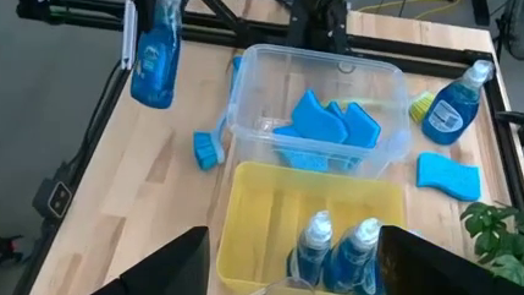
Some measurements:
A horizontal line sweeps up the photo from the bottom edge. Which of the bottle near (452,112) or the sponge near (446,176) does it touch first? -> The sponge.
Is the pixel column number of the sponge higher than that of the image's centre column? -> Yes.
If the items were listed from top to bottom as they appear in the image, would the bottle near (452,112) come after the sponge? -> No.
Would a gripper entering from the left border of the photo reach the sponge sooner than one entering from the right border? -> No.
